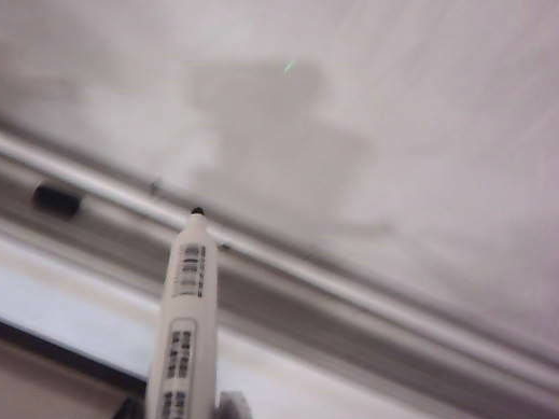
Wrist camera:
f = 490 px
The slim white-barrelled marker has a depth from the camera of 11.1cm.
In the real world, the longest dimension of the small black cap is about 3.6cm.
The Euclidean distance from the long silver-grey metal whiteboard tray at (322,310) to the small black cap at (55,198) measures 23.0cm.
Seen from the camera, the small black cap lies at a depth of 37.9cm.
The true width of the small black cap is 2.1cm.
